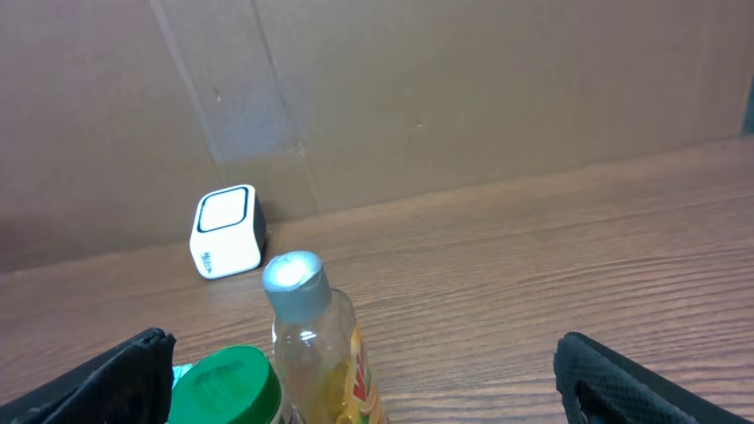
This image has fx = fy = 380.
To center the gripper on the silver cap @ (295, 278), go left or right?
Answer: left
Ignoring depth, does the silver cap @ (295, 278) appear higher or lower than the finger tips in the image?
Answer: higher
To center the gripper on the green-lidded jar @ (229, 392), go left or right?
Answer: left
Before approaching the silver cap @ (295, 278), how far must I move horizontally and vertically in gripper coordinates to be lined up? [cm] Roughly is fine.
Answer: left by 4; down by 4
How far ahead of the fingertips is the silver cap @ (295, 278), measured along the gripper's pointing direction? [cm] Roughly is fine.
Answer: 8
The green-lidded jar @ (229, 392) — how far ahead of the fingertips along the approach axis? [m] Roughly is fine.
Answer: 0.09
